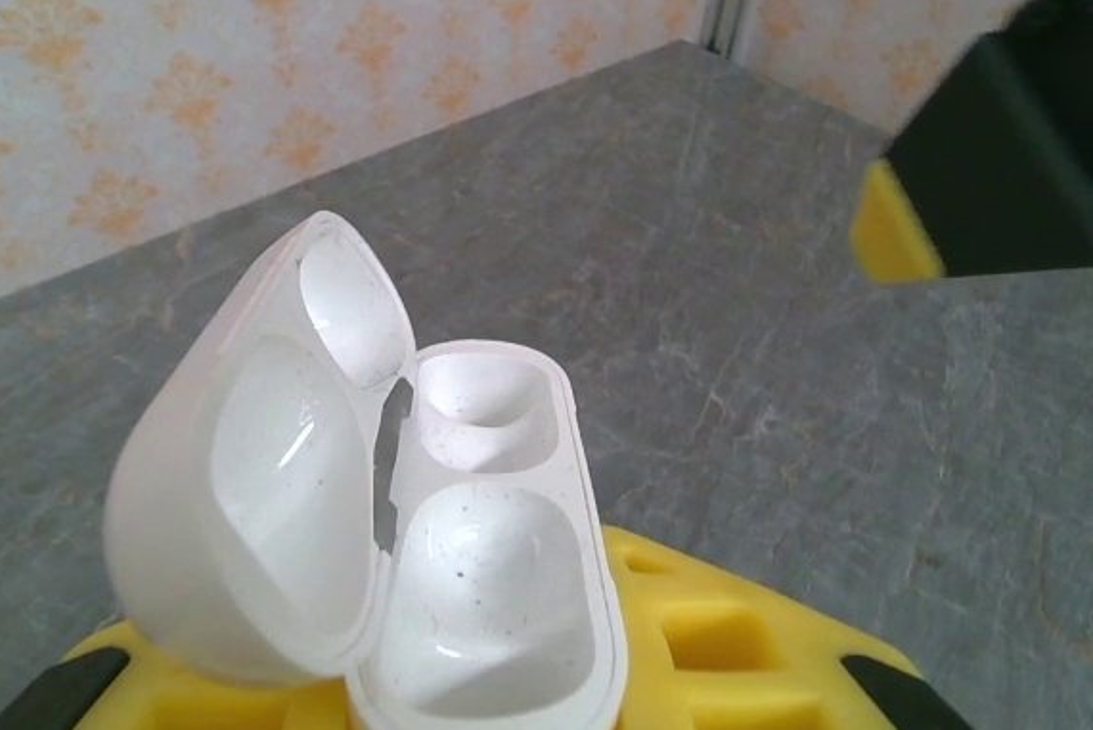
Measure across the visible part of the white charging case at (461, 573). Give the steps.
Real size ≈ 4.2 cm
Opposite edges: (170, 378), (625, 684)
Size in the image = sqrt((625 - 170)^2 + (684 - 378)^2) = 548 px
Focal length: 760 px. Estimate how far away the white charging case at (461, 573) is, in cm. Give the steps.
Distance = focal length * real size / size in the image = 760 * 4.2 / 548 = 5.8 cm
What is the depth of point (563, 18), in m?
0.679
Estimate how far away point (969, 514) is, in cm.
38.1
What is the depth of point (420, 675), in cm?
6.0
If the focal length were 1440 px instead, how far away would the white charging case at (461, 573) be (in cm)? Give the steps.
Distance = focal length * real size / size in the image = 1440 * 4.2 / 548 = 11.0 cm
